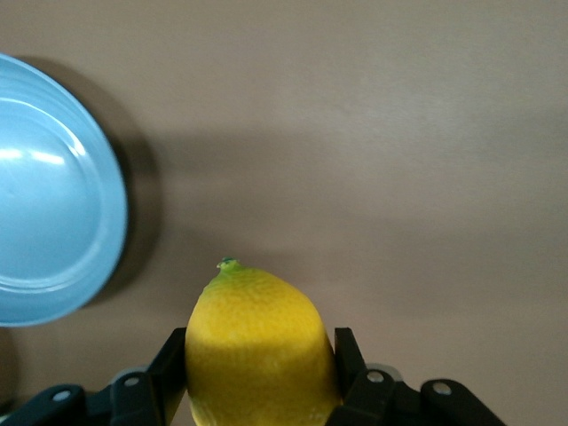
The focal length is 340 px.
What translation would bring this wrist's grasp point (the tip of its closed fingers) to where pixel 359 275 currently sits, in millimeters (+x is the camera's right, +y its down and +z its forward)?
(70, -11, 110)

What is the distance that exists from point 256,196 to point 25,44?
19.5 centimetres

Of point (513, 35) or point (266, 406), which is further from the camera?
point (513, 35)

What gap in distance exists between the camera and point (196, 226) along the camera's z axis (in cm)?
26.8

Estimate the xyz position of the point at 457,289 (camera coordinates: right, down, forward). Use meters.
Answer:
(0.138, 0.061, 0.274)

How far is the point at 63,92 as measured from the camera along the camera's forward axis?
22.2 cm

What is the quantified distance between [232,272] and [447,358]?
23.0cm

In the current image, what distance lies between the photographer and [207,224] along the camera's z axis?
268mm

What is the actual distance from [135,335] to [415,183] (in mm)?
260

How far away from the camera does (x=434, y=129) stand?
248 millimetres

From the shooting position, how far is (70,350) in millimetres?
294

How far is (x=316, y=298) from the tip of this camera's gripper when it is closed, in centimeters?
12.0

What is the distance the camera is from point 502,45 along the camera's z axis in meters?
0.23

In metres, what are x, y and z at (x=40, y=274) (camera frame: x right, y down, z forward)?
(-0.194, 0.048, 0.268)

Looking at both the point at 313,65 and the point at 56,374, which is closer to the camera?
the point at 313,65

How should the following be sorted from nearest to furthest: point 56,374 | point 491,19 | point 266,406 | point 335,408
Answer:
point 335,408, point 266,406, point 491,19, point 56,374

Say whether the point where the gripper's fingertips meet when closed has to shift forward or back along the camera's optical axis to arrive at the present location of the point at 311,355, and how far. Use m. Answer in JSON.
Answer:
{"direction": "back", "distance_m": 0.037}

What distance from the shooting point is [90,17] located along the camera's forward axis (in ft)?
0.78

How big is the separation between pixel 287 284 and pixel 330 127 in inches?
5.50

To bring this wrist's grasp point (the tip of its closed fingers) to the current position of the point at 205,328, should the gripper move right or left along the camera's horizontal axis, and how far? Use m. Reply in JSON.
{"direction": "left", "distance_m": 0.020}

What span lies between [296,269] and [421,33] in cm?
19.3

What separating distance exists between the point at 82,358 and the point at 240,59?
0.925ft

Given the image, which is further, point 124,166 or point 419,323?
point 419,323

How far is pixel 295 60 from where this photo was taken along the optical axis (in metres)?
0.24

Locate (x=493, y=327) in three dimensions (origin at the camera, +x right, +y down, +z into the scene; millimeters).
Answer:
(170, 94, 280)

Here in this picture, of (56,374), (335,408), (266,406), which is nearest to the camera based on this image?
(335,408)

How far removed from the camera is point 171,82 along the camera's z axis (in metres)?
0.25
